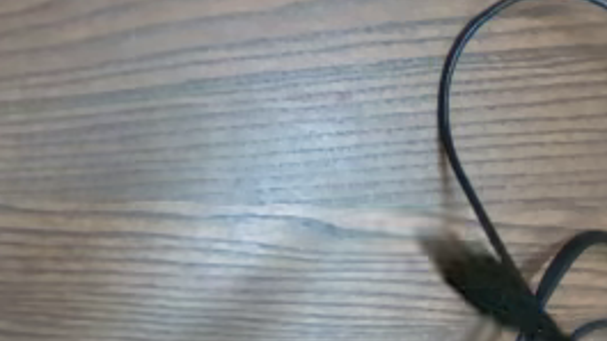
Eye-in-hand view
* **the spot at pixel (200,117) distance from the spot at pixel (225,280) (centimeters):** 8.1
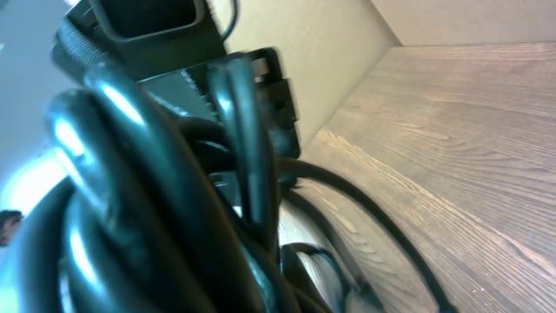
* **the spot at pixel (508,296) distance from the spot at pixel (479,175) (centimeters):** 20.6
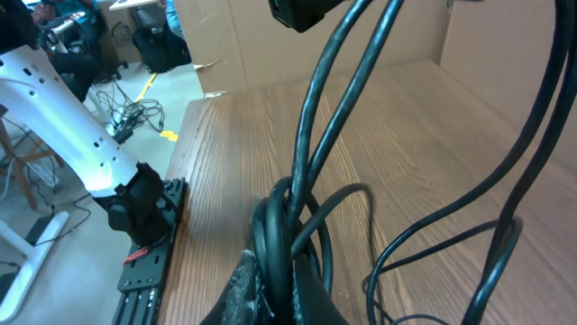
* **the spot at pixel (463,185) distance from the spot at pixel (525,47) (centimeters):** 33.6
